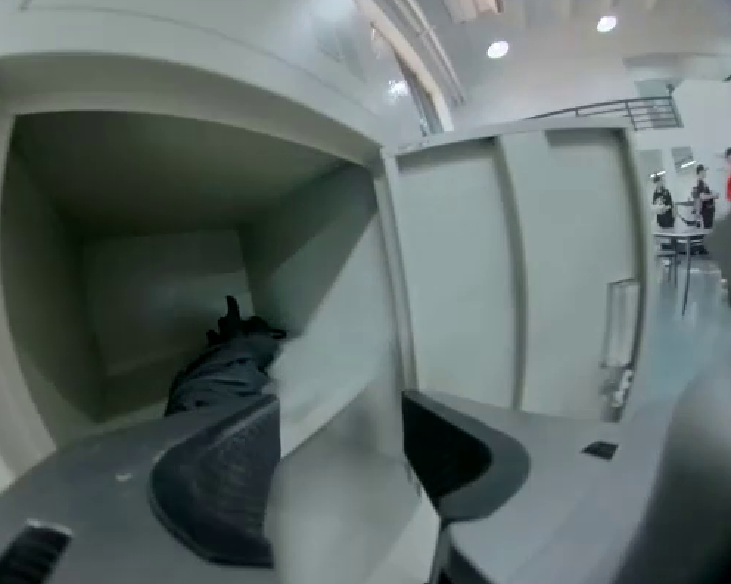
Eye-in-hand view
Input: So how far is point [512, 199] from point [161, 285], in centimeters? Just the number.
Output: 51.4
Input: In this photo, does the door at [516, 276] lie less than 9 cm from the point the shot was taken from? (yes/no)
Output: no
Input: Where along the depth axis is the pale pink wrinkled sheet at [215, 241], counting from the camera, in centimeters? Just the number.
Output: not in this picture
